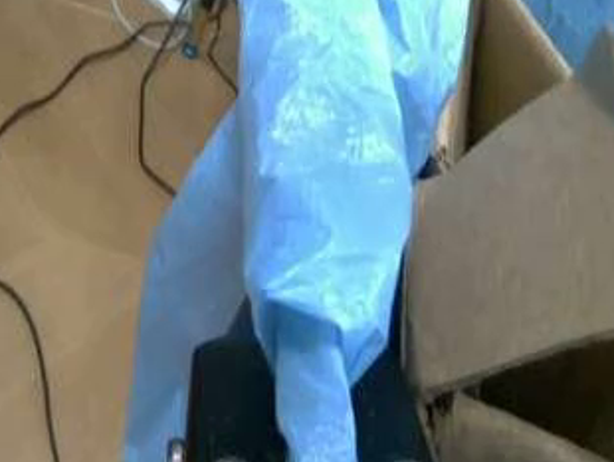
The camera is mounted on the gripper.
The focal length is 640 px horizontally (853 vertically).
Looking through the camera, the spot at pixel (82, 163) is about 104.2 cm away.
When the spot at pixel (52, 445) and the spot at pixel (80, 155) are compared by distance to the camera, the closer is the spot at pixel (52, 445).
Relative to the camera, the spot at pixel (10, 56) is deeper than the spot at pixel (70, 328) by 17.8 cm.
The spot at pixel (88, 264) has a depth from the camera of 96.4 cm.
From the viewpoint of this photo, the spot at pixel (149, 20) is 124.6 cm away.
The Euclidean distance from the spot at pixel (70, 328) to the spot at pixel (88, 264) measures 8.9 cm.
